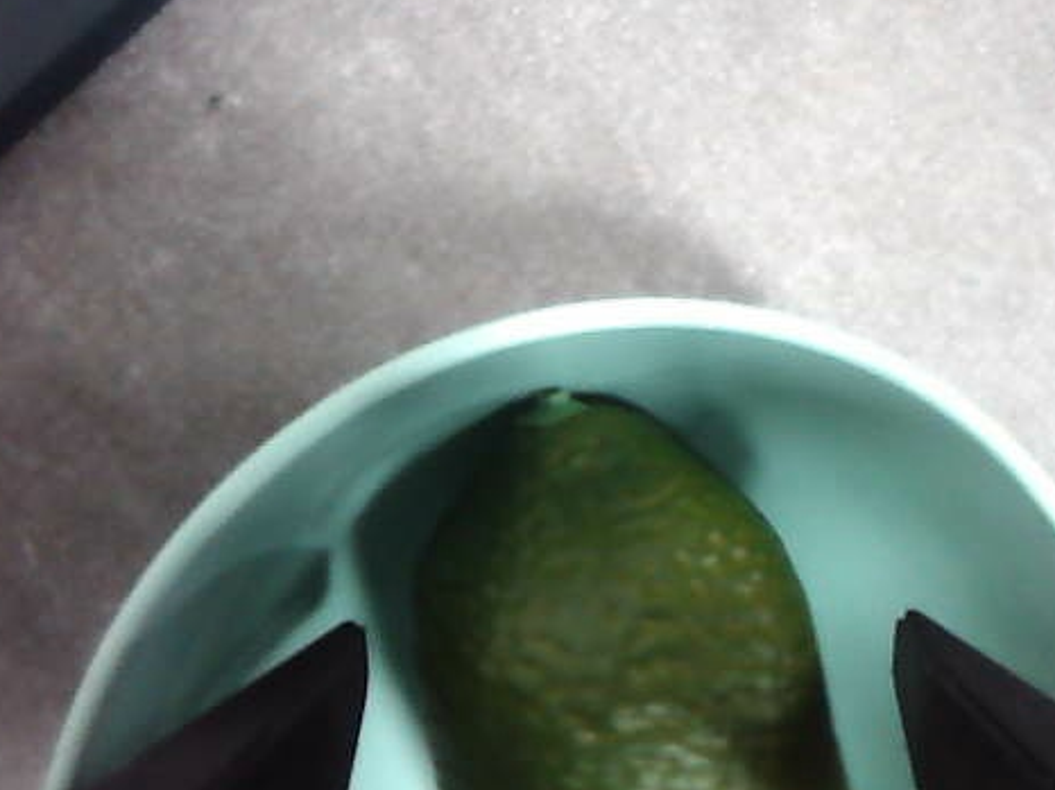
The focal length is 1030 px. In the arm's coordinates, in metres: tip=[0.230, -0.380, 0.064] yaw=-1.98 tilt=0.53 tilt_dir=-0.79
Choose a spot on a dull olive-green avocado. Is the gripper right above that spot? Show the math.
Dull olive-green avocado: pixel (641, 777)
Where the gripper would land: (643, 646)
Error right in the picture ≈ -0.004 m
Error up in the picture ≈ -0.011 m
Picture right, in the arm's axes = (cos(yaw), sin(yaw)) = (cos(-1.98), sin(-1.98)) = (-0.398, -0.917)
Picture up, in the arm's axes = (-sin(yaw), cos(yaw)) = (0.917, -0.398)
Move = error right × picture right + error up × picture up = -0.004 × (-0.398, -0.917) + (-0.011) × (0.917, -0.398) = (-0.008, 0.008) m
Goal = tip + move = (0.230, -0.380) + (-0.008, 0.008) = (0.222, -0.372) m
Length of the move = √((-0.008)² + 0.008²) = 0.011 m
Lined up (within 0.02 m)? 0.011 < 0.02, so yes
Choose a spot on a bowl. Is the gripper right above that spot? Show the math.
Bowl: pixel (902, 499)
Where the gripper would land: (643, 646)
Error right in the picture ≈ 0.038 m
Error up in the picture ≈ 0.019 m
Picture right, in the arm's axes = (cos(yaw), sin(yaw)) = (cos(-1.98), sin(-1.98)) = (-0.398, -0.917)
Picture up, in the arm's axes = (-sin(yaw), cos(yaw)) = (0.917, -0.398)
Move = error right × picture right + error up × picture up = 0.038 × (-0.398, -0.917) + 0.019 × (0.917, -0.398) = (0.002, -0.042) m
Goal = tip + move = (0.230, -0.380) + (0.002, -0.042) = (0.232, -0.422) m
Length of the move = √(0.002² + (-0.042)²) = 0.042 m
Lined up (within 0.02 m)? 0.042 ≥ 0.02, so no
